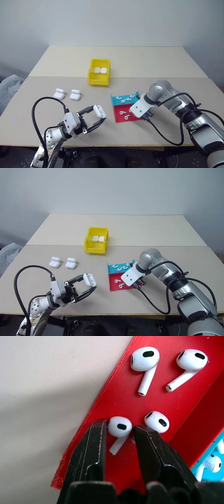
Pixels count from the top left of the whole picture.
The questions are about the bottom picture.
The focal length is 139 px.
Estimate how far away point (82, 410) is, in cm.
10.0
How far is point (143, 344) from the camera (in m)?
0.092
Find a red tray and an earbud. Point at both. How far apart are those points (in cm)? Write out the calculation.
Red tray: pixel (105, 402), depth ≈ 9.9 cm
Earbud: pixel (161, 422), depth ≈ 9.7 cm
Gap in the image plane ≈ 4.2 cm
Depth gap = 9.9 - 9.7 = 0.2 cm
Straight-line distance = √(gap in the image plane² + depth gap²) = √(4.2² + 0.2²) = 4.2 cm
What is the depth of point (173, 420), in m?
0.109
